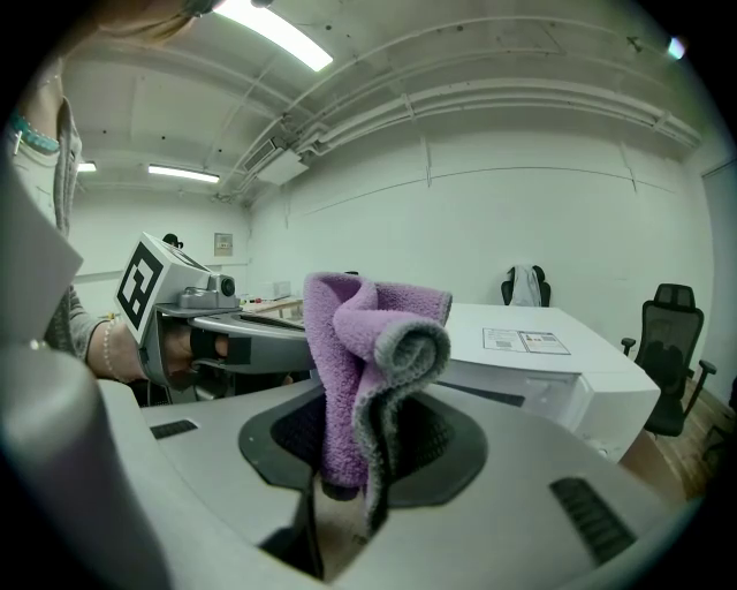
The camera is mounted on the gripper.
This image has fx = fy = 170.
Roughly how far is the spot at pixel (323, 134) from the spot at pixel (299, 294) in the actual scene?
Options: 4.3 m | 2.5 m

2.5 m

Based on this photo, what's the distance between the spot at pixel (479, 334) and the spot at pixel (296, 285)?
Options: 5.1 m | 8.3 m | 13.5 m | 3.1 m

3.1 m

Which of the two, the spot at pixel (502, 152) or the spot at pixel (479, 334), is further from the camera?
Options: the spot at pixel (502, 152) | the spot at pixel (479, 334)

the spot at pixel (502, 152)

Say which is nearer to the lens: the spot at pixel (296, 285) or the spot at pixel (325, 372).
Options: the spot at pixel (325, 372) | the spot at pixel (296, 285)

the spot at pixel (325, 372)

